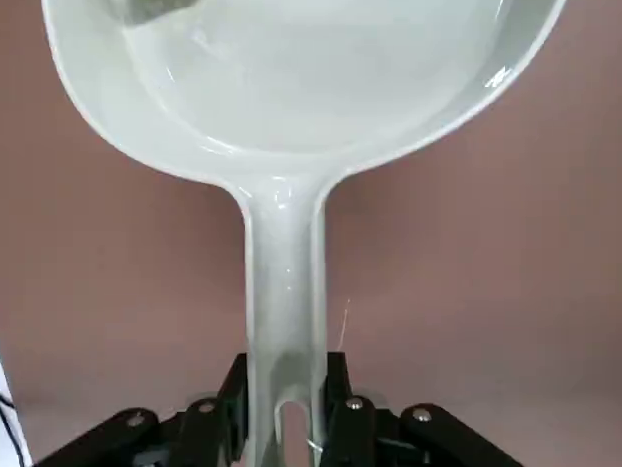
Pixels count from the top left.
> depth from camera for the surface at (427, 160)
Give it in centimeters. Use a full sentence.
The surface at (427, 160) is at a depth of 39.8cm.
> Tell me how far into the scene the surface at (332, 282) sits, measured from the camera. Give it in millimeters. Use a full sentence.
The surface at (332, 282) lies at roughly 437mm from the camera.
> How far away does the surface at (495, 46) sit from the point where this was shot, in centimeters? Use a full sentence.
The surface at (495, 46) is at a depth of 17.0cm.
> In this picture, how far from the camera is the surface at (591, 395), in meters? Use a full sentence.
From where the picture was taken, the surface at (591, 395) is about 0.425m away.
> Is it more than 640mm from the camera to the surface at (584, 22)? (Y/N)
N
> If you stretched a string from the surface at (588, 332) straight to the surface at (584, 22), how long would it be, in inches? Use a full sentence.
The actual distance between the surface at (588, 332) and the surface at (584, 22) is close to 12.3in.
